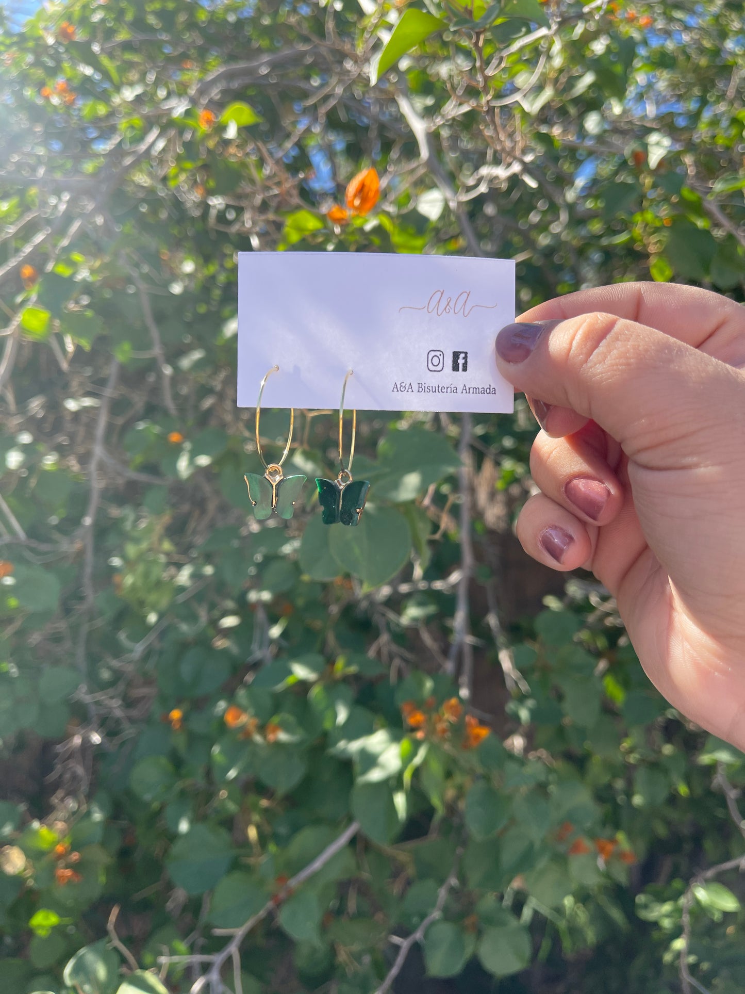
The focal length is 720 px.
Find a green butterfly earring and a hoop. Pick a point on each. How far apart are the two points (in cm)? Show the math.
Green butterfly earring: at (344, 487), depth: about 22.2 cm
Hoop: at (272, 465), depth: about 23.3 cm
Difference in the image plane: about 2.5 cm
Depth difference = 23.3 - 22.2 = 1.1 cm
Total distance = sqrt(difference in the image plane^2 + depth difference^2) = sqrt(2.5^2 + 1.1^2) = 2.7 cm
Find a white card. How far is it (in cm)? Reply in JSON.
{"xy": [373, 331], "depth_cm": 23.0}
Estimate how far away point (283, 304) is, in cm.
22.8
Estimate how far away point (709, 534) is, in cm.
23.1
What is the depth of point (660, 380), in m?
0.219
